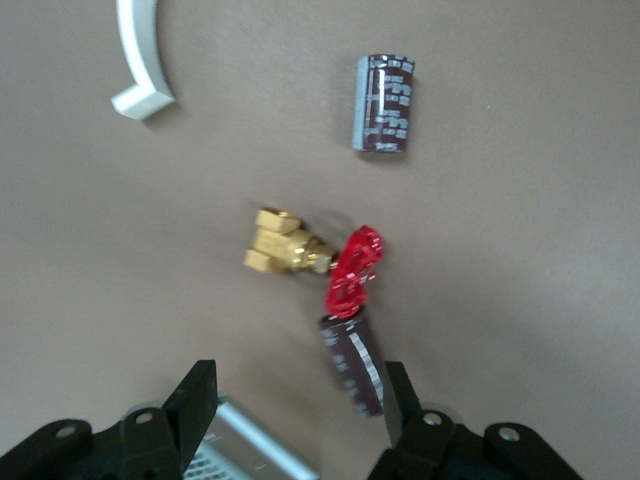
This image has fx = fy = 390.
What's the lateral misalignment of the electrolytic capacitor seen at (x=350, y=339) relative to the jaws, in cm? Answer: right by 2.6 cm
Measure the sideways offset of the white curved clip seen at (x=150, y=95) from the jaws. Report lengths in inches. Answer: left by 3.3 in
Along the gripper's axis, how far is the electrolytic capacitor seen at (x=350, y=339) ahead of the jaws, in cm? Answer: 5.6 cm
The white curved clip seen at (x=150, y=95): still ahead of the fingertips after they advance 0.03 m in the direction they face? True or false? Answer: true
